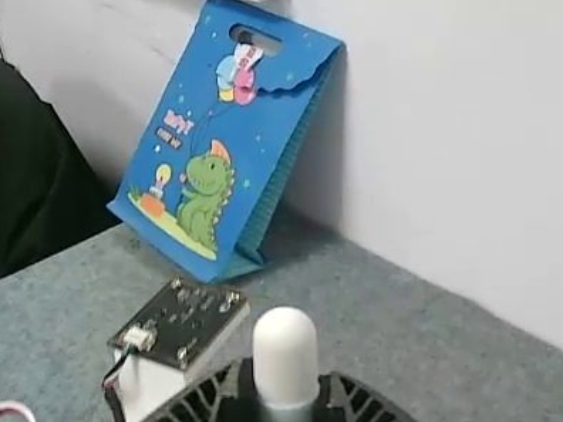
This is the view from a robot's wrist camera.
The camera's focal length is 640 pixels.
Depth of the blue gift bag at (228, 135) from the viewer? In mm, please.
693 mm

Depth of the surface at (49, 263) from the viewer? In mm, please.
703 mm

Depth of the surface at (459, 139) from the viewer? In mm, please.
561 mm

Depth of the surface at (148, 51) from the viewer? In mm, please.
887 mm

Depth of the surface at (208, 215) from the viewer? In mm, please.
686 mm

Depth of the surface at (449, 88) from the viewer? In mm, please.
550 mm

